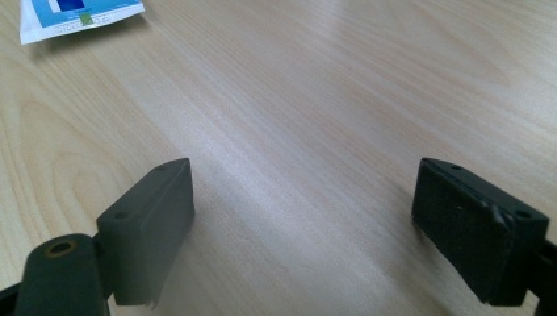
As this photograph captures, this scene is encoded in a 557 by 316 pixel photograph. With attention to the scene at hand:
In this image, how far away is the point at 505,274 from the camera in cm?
6.1

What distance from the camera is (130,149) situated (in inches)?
4.60

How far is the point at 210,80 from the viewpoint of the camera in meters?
0.135

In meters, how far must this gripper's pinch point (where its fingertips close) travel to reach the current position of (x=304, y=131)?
0.020

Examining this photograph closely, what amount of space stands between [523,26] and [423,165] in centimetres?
13.4

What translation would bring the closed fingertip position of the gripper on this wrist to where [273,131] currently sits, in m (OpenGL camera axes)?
(-0.011, 0.018, -0.009)

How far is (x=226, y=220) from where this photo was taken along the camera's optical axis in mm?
103

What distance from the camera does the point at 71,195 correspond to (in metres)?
0.107

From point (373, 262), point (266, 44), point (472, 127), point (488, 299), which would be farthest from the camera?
point (266, 44)

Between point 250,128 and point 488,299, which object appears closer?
point 488,299

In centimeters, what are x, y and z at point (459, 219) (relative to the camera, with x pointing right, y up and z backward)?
(4.6, -1.6, -7.2)

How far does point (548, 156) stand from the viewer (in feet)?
0.378

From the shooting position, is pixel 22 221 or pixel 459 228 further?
pixel 22 221

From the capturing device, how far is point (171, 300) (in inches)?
3.57

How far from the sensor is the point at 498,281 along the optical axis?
0.062 meters

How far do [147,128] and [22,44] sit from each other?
9.2 cm

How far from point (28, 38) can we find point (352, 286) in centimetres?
18.4

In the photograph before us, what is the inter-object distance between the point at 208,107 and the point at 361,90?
7.1 centimetres

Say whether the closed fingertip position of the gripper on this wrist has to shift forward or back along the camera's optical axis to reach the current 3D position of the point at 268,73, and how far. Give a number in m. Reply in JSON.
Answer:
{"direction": "forward", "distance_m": 0.025}

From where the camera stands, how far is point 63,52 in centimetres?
14.5

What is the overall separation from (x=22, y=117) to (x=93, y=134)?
0.115 ft

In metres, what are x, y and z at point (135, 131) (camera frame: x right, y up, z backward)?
(-0.060, 0.011, -0.121)

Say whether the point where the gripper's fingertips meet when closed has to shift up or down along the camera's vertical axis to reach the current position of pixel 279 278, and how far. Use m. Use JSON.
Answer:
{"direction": "down", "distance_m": 0.033}

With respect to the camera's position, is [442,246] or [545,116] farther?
[545,116]

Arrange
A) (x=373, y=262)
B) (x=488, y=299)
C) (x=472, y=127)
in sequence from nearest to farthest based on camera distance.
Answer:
1. (x=488, y=299)
2. (x=373, y=262)
3. (x=472, y=127)

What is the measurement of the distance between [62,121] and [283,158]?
3.85 inches

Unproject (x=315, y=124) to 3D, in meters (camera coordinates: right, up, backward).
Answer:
(0.016, 0.014, -0.123)
